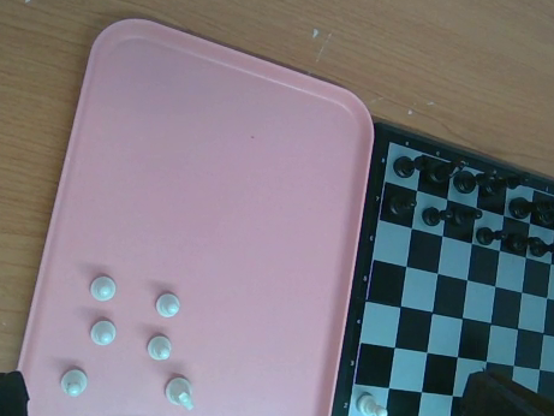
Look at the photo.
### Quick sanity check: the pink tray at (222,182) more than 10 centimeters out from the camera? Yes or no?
yes

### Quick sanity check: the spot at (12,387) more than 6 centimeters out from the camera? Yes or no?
yes

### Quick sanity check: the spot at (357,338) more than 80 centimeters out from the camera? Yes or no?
no

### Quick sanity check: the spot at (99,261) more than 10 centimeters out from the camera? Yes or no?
yes

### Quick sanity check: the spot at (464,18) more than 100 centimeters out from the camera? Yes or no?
no

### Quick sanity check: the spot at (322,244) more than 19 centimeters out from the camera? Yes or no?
yes

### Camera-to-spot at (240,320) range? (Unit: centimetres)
33.5 centimeters

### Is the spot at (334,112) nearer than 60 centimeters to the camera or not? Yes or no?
yes

